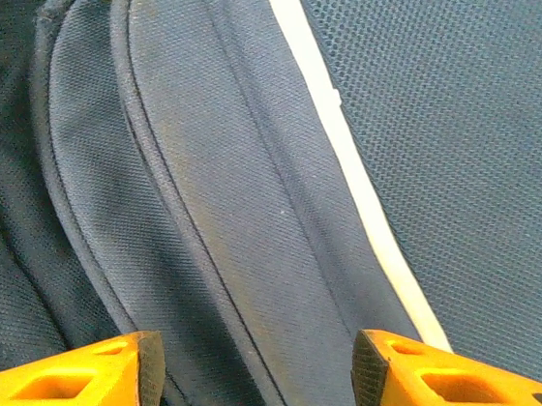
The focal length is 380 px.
Given point (285, 287) and point (157, 361), return the one farther from the camera. Point (285, 287).
What's the straight distance from point (157, 361) over to point (134, 351)? About 13 mm.
Which is more close to camera, point (272, 382) or point (72, 388)? Point (72, 388).
In terms of depth, which comes first from the camera: point (134, 351) or point (199, 63)? Point (134, 351).
quick q: point (536, 391) under 30 mm from the cam? Answer yes or no. No.
How far is it from point (199, 63) over to point (272, 382)? About 103 mm.
